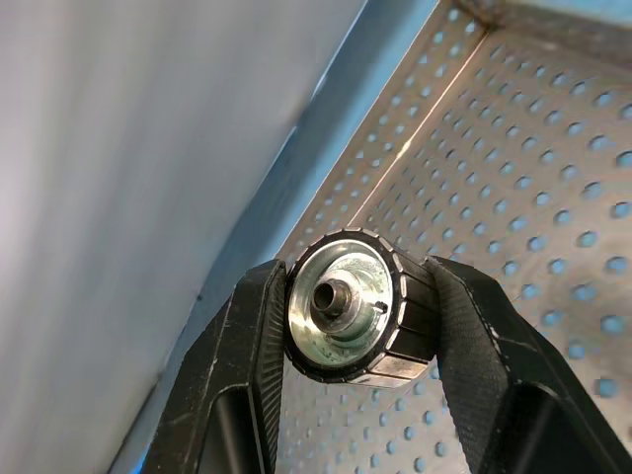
I'd like to know the width of the metal roller at <362, 308>. Answer in cm. 3.6
